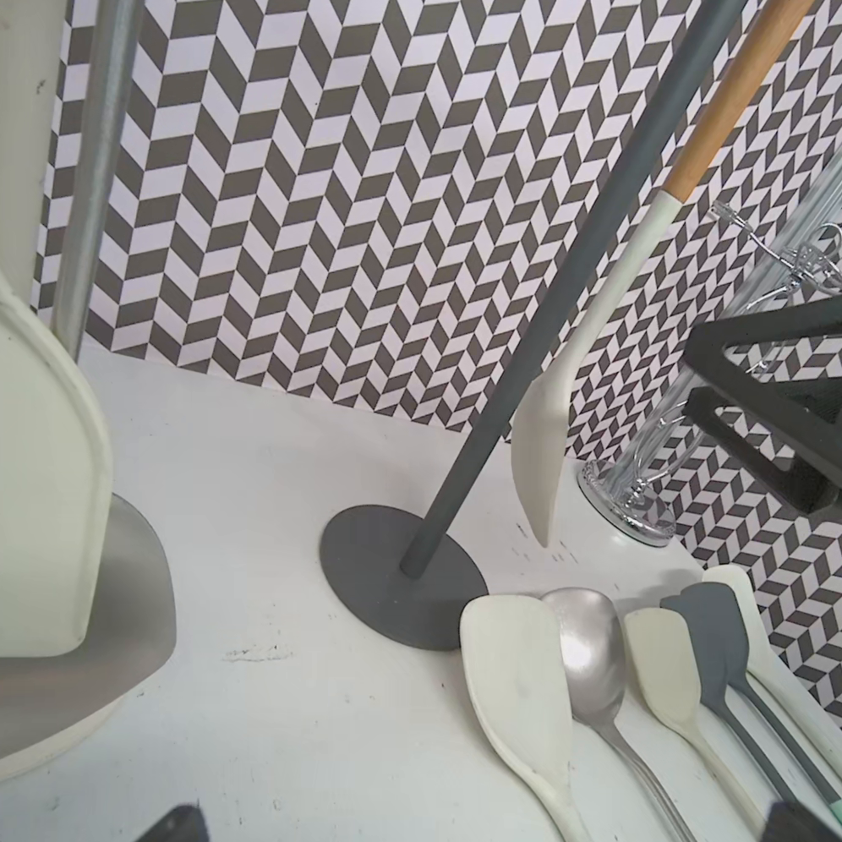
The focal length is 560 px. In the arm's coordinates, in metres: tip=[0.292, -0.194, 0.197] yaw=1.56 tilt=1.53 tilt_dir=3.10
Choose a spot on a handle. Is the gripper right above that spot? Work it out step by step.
Handle: pixel (790, 3)
Going straight down, the gripper lands: below the picture
Gap right in the picture ≈ 0.074 m
Gap up in the picture ≈ 0.293 m
Picture right, in the arm's axes = (cos(yaw), sin(yaw)) = (cos(1.56), sin(1.56)) = (0.011, 1.000)
Picture up, in the arm's axes = (-sin(yaw), cos(yaw)) = (-1.000, 0.011)
Move = gap right × picture right + gap up × picture up = 0.074 × (0.011, 1.000) + 0.293 × (-1.000, 0.011) = (-0.292, 0.077) m
Goal = tip + move = (0.292, -0.194) + (-0.292, 0.077) = (0.000, -0.117) m
Length of the move = √((-0.292)² + 0.077²) = 0.302 m
Lined up (within 0.02 m)? 0.302 ≥ 0.02, so no
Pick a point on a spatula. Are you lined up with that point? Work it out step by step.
Spatula: pixel (507, 623)
Going straight down, the gripper lands: below the picture
Gap right in the picture ≈ 0.111 m
Gap up in the picture ≈ 0.240 m
Picture right, in the arm's axes = (cos(yaw), sin(yaw)) = (cos(1.56), sin(1.56)) = (0.011, 1.000)
Picture up, in the arm's axes = (-sin(yaw), cos(yaw)) = (-1.000, 0.011)
Move = gap right × picture right + gap up × picture up = 0.111 × (0.011, 1.000) + 0.240 × (-1.000, 0.011) = (-0.239, 0.114) m
Goal = tip + move = (0.292, -0.194) + (-0.239, 0.114) = (0.053, -0.080) m
Length of the move = √((-0.239)² + 0.114²) = 0.265 m
Lined up (within 0.02 m)? 0.265 ≥ 0.02, so no
